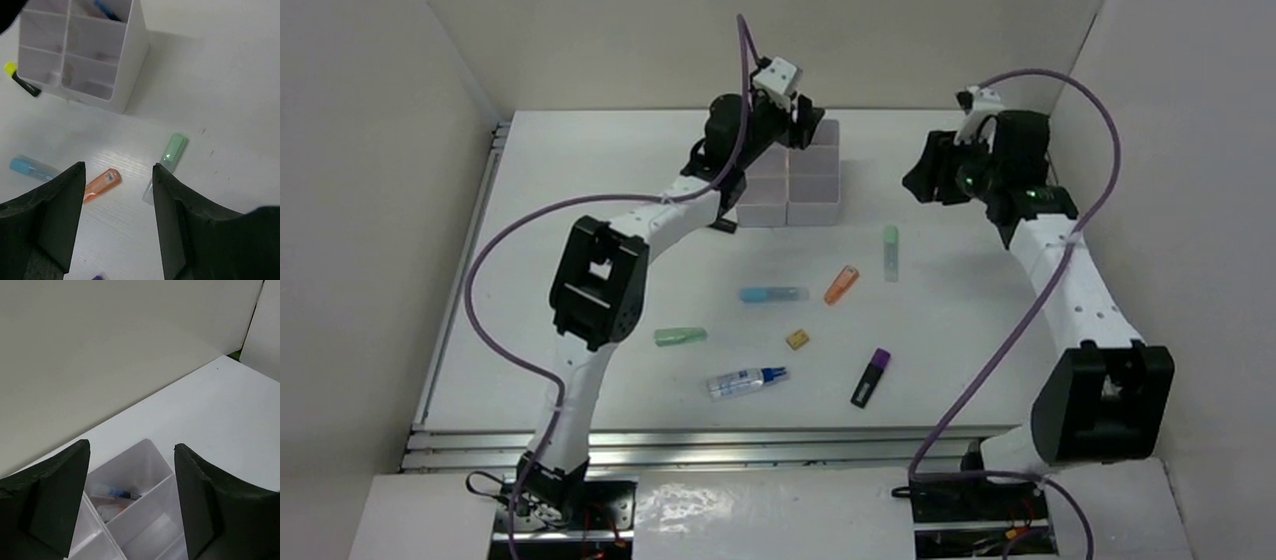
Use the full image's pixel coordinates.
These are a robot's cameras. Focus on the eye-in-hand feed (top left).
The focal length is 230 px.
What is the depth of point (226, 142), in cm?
34.6
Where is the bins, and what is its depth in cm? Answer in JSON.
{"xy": [127, 58], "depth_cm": 33.4}
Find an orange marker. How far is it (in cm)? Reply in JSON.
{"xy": [102, 184], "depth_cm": 37.6}
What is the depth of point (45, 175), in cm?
40.6
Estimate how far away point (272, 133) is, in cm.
33.1
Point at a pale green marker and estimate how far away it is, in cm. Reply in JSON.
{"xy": [169, 157], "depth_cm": 35.7}
